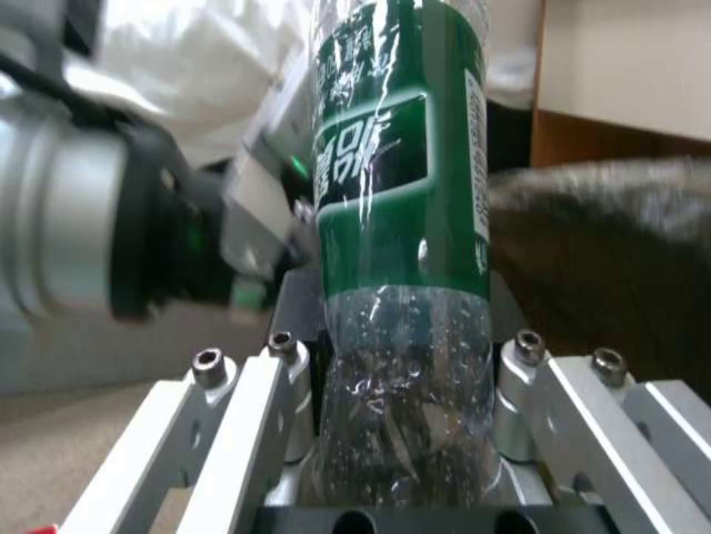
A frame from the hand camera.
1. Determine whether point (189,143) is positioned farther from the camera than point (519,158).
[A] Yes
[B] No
B
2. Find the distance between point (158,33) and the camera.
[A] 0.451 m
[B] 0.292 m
A
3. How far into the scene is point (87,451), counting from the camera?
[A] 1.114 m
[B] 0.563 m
B
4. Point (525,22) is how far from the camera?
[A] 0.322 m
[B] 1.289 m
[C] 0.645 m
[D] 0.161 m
C
